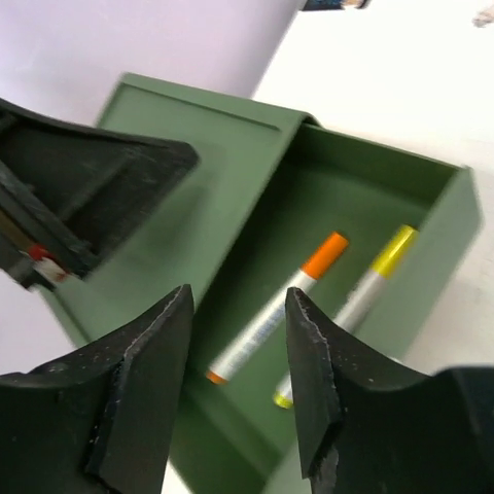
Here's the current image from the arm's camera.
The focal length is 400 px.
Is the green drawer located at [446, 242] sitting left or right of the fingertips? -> I'm going with right.
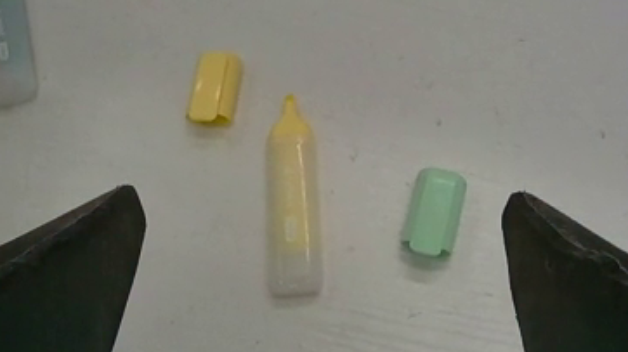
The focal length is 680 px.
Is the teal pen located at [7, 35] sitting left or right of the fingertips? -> I'm going with left.
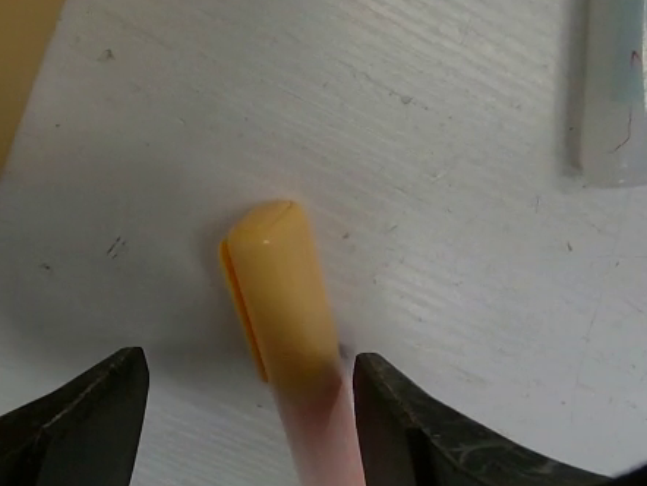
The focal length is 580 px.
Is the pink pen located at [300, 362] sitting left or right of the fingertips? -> I'm going with right.
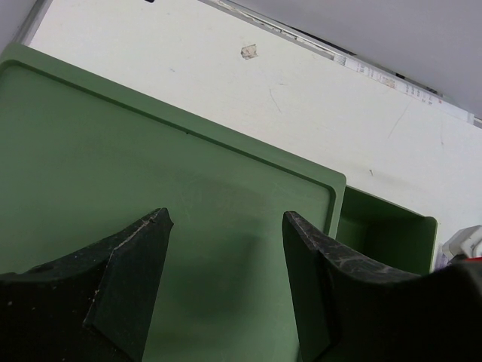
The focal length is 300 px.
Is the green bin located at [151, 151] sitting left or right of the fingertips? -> I'm going with left.
